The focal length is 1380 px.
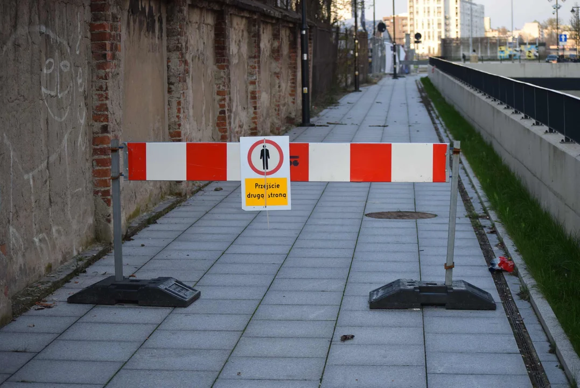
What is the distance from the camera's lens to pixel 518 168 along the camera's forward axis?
750 inches

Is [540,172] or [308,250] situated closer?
[308,250]

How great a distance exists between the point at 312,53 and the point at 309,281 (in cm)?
3170

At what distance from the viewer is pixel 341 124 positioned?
117 ft

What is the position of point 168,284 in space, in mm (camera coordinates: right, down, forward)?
(-946, 701, 10708)

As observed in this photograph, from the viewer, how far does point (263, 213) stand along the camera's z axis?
16604 mm

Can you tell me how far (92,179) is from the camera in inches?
525

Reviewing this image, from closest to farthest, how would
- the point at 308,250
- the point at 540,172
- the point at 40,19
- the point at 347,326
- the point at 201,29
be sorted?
1. the point at 347,326
2. the point at 40,19
3. the point at 308,250
4. the point at 540,172
5. the point at 201,29

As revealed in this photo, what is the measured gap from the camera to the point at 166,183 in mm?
17841

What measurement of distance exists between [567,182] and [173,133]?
6476mm

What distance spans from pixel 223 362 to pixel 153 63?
9004 mm

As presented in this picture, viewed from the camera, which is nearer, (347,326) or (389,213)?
(347,326)

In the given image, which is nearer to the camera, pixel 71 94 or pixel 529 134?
pixel 71 94

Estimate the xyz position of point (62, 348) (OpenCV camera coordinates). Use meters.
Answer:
(-1.46, 0.99, 8.85)

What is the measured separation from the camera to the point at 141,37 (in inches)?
634

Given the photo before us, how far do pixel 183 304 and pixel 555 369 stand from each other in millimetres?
3271

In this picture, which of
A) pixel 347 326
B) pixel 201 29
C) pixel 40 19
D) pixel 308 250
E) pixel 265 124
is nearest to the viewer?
pixel 347 326

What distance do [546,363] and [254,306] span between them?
2779 millimetres

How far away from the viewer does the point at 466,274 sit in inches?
463

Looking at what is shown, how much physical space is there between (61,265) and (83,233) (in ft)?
3.07

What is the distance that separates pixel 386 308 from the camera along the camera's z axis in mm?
10244

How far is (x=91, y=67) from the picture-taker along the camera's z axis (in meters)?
13.2

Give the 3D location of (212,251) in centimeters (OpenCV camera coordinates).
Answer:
(-75, 56, 1341)
